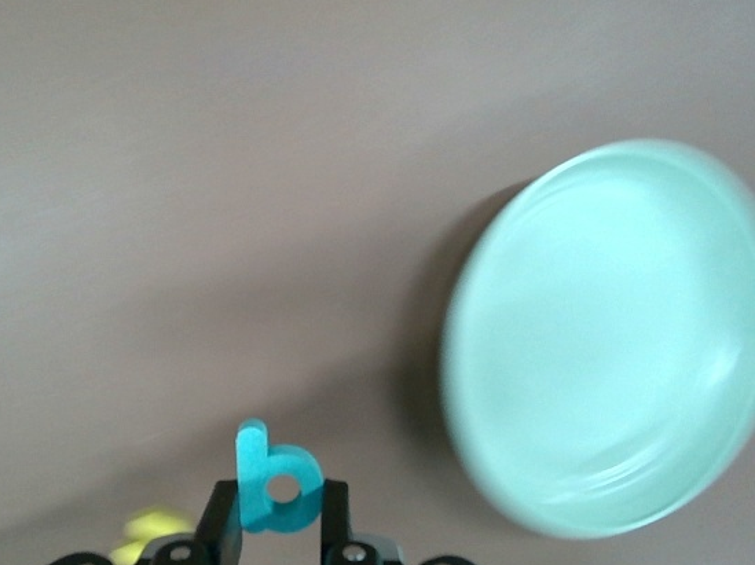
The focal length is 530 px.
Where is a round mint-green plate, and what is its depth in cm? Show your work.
Position in the image: (597, 367)
Edge pixels: (598, 149), (598, 536)
Apparent size = 536 - 149 = 387 px
Real size ≈ 19.7 cm
Depth = focal length * real size / apparent size = 530 * 19.7 / 387 = 27.0 cm
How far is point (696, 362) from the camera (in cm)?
30.0
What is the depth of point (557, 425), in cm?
28.5
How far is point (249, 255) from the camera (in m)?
0.241
